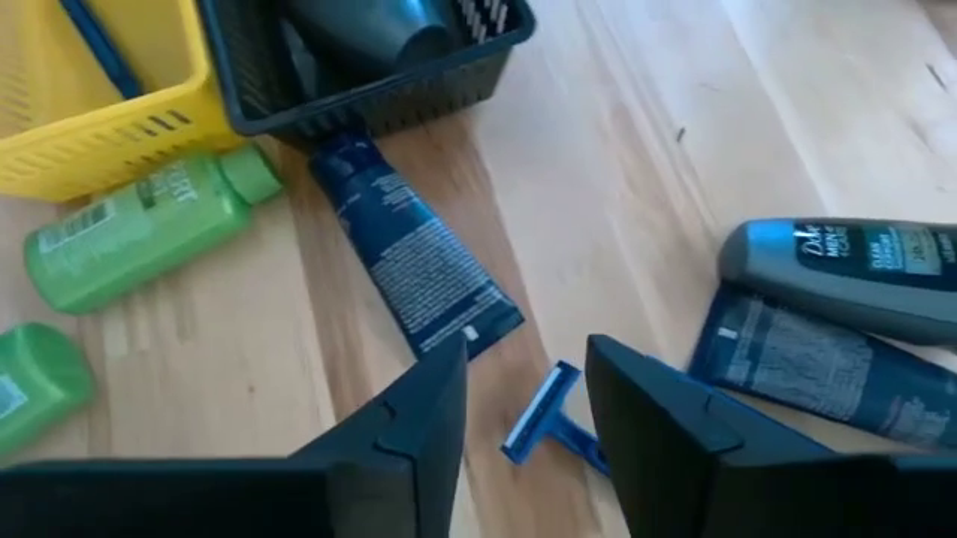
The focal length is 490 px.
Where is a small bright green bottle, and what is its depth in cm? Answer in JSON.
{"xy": [142, 218], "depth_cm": 18.7}
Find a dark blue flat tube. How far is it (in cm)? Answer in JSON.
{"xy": [411, 247], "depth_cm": 18.7}
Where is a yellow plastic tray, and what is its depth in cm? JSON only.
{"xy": [90, 136], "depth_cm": 17.3}
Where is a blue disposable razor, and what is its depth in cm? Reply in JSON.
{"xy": [542, 416], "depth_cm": 17.8}
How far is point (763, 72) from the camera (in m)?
0.224
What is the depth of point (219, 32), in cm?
17.4
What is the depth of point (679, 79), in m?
0.224
